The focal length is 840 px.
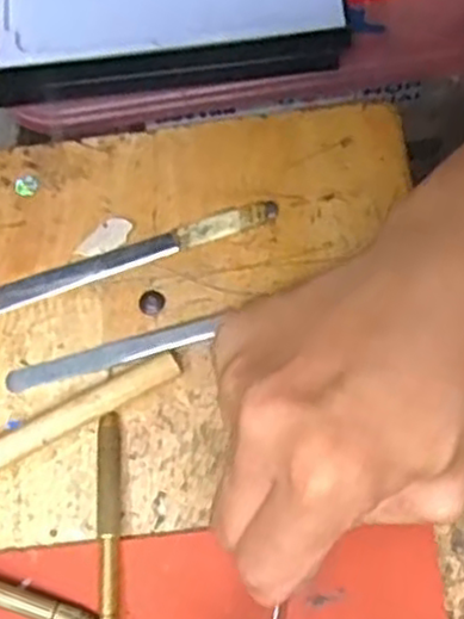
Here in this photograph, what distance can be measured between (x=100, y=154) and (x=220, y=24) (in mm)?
85

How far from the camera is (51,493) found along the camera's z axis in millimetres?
338

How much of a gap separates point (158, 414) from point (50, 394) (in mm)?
45

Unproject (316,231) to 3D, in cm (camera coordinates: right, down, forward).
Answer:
(3.7, -3.3, 36.4)

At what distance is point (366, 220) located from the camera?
36.2 cm

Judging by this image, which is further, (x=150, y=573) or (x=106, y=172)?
(x=106, y=172)

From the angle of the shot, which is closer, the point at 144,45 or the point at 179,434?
the point at 179,434

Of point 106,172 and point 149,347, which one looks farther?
point 106,172

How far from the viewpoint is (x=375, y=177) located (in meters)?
0.368

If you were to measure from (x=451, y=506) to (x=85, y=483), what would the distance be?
0.154 metres

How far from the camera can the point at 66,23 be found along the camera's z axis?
0.418 metres

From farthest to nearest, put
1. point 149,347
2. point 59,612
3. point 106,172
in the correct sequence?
point 106,172 → point 149,347 → point 59,612

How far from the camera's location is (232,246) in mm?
364

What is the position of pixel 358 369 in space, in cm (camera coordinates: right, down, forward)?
(3.7, 1.7, 24.1)

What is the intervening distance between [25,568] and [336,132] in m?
0.224

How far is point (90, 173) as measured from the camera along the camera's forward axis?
38.5 centimetres

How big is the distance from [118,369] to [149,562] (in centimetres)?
7.9

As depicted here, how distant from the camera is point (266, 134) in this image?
37.9 cm

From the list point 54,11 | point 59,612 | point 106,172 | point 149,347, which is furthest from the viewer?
point 54,11

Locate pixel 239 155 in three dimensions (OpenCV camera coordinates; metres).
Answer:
(0.004, -0.068, 0.378)

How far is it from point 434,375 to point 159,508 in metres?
0.140

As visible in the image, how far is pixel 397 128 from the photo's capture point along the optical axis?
1.223 feet

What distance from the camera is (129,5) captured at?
41.7cm
